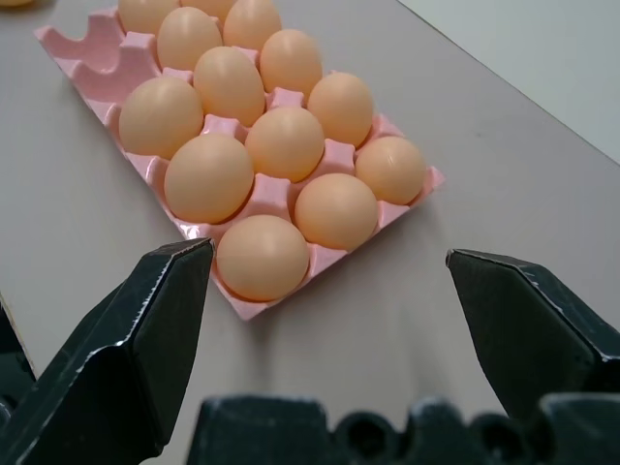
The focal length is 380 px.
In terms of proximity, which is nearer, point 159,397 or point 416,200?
point 159,397

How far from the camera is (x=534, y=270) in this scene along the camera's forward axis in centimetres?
7.3

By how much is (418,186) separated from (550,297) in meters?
0.139

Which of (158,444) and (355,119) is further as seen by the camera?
(355,119)

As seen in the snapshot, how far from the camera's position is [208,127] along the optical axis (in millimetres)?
196

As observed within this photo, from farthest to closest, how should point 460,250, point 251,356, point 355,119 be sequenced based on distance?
point 355,119 → point 251,356 → point 460,250

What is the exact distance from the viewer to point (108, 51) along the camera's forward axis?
0.813 feet

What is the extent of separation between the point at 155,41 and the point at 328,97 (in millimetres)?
117

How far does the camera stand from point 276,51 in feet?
0.736

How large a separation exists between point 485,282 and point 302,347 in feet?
0.348

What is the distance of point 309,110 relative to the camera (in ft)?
0.712

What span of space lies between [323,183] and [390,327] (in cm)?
7.6

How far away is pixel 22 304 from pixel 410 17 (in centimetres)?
36.4

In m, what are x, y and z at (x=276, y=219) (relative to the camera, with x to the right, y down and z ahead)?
(-0.013, -0.006, 0.171)

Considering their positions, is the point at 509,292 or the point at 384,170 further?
the point at 384,170

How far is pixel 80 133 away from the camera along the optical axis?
22.9 cm

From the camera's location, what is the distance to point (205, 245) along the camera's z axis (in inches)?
3.77

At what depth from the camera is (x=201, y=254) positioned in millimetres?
89

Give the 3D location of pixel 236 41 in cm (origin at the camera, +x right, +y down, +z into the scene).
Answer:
(-4.4, -12.1, 24.1)

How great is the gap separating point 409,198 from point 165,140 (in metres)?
0.127

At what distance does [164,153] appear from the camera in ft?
0.619

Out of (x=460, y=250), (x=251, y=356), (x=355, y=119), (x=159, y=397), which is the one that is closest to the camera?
(x=159, y=397)

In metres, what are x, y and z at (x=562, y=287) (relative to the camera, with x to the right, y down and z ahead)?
(0.047, 0.010, 0.069)
